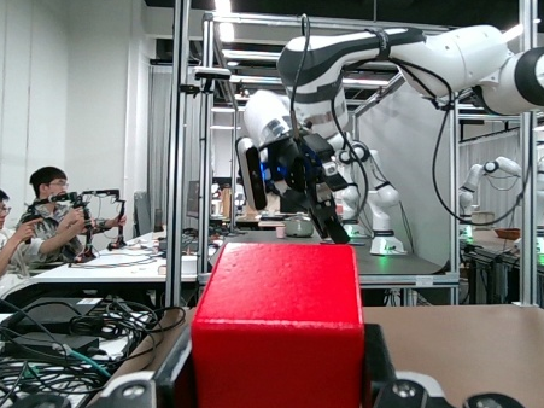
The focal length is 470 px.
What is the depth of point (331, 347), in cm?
12.6
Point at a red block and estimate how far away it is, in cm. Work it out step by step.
Location: (278, 344)
Edges: (193, 349), (363, 349)
Apparent size = 363 - 193 = 170 px
Actual size: about 4.7 cm
Distance from the camera = focal length * actual size / apparent size = 470 * 4.7 / 170 = 13.0 cm
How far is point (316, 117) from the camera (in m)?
0.79
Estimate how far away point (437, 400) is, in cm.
11.9
